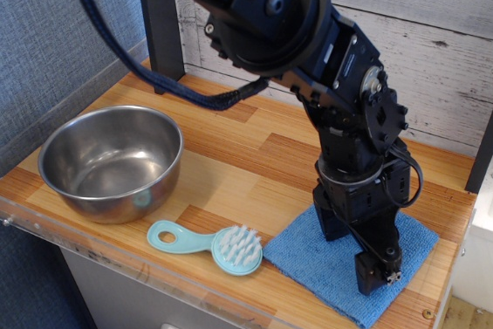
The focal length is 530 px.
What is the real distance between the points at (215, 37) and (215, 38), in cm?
0.2
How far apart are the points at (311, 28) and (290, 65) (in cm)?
1.7
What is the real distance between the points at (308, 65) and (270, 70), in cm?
2.6
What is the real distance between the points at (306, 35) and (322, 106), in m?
0.074
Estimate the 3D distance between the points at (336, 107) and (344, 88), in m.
0.013
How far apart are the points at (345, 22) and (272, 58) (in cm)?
5.1
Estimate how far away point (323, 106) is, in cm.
27.9
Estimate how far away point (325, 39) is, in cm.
23.9
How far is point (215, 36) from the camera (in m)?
0.236
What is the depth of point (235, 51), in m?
0.224
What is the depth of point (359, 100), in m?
0.272
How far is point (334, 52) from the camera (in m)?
0.249
